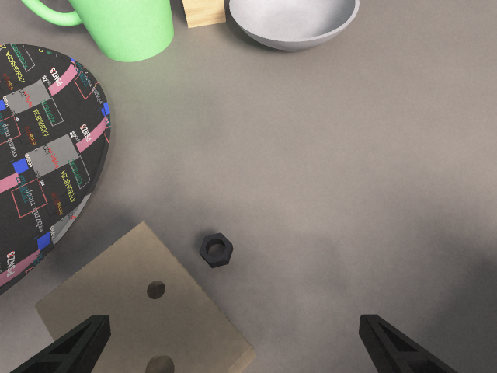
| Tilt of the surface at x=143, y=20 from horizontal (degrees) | 85 |
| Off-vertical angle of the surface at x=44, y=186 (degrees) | 90 |
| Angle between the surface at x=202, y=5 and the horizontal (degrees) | 90 |
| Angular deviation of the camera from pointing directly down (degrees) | 31 |
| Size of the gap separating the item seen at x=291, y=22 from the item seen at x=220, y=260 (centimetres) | 15 |
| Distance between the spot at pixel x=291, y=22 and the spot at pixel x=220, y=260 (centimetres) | 22 |
